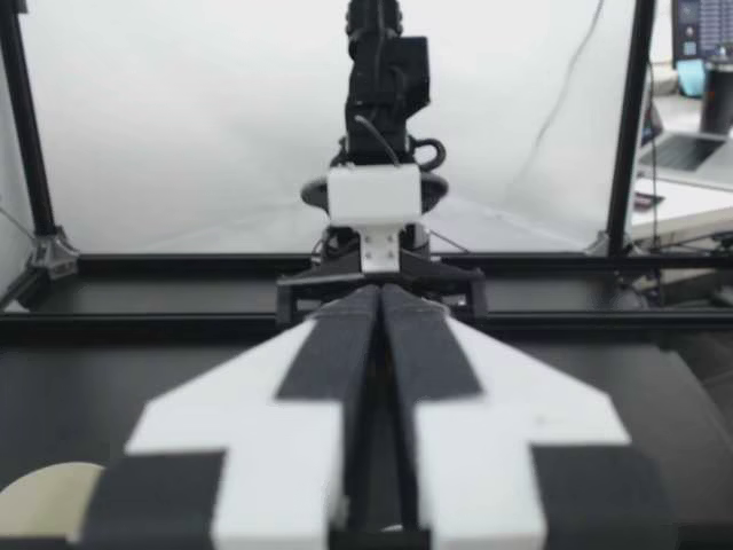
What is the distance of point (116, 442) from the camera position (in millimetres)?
619

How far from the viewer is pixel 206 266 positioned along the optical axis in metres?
0.924

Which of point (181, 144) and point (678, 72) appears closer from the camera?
point (181, 144)

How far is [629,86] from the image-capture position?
2.869 feet

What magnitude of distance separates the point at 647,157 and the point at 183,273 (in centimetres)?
77.8

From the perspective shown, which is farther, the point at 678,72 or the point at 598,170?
the point at 678,72

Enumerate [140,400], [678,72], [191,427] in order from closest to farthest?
[191,427] → [140,400] → [678,72]

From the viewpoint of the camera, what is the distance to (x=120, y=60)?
86.5 cm

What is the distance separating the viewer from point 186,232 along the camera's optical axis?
0.956 meters

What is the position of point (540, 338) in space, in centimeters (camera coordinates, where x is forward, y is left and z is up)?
(77.5, -16.0, -7.2)

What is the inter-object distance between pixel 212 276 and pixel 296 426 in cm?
87.3

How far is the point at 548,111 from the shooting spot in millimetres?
899

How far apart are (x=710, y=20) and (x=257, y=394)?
1.692 meters

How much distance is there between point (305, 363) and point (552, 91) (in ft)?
2.835

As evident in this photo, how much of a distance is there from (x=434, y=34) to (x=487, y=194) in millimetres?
212

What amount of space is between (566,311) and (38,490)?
54.5 cm

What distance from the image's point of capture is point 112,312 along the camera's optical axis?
828 millimetres

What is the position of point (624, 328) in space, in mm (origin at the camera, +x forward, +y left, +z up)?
(791, -255, -62)

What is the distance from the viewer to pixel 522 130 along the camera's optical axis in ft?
2.981

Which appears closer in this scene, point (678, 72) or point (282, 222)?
point (282, 222)

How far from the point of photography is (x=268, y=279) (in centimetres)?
90.5

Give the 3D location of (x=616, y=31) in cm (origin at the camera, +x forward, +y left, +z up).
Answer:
(85.6, -26.7, 28.1)

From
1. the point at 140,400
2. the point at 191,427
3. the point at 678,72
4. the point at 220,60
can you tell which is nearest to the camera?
the point at 191,427
